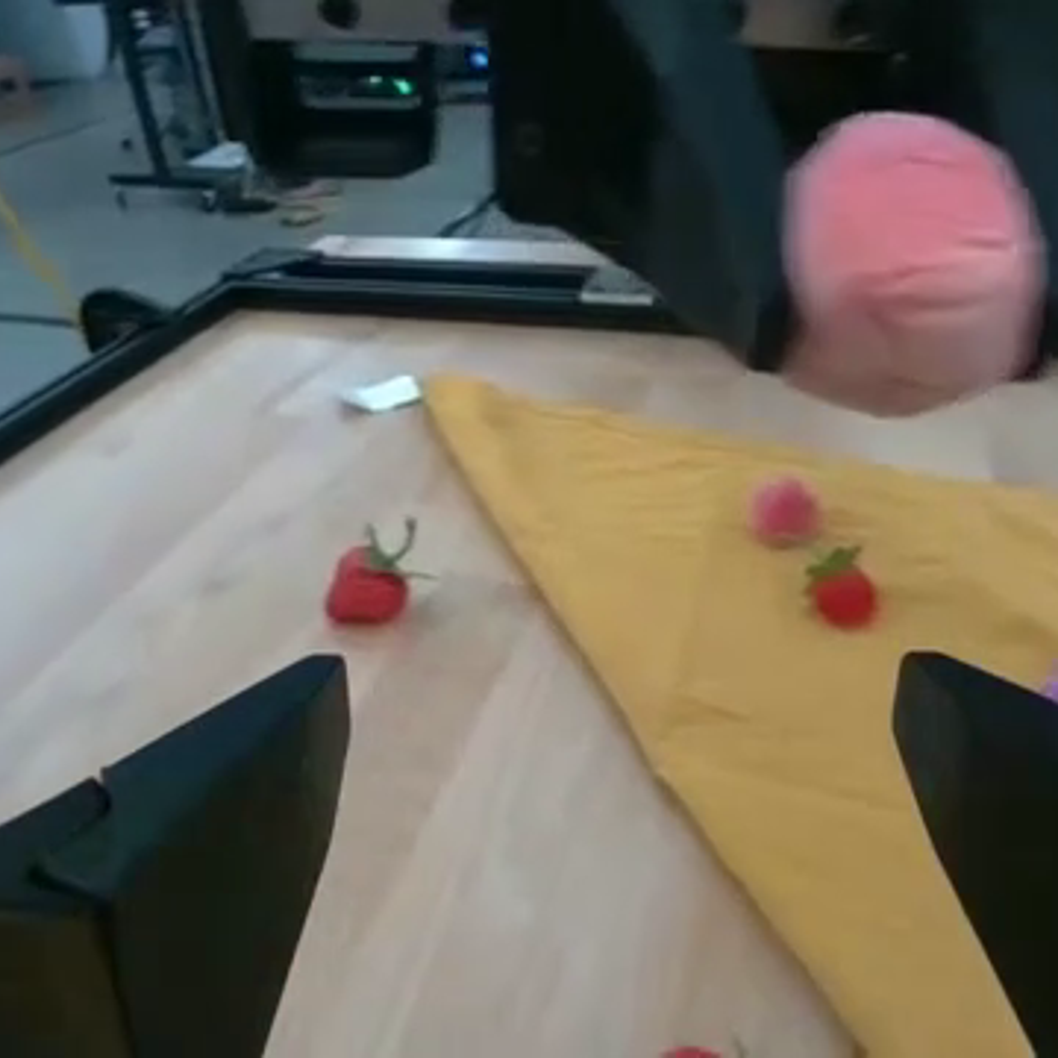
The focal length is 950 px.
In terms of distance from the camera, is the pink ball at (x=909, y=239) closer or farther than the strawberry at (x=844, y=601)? closer
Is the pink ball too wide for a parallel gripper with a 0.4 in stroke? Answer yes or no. yes
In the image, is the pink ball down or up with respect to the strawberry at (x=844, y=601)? up
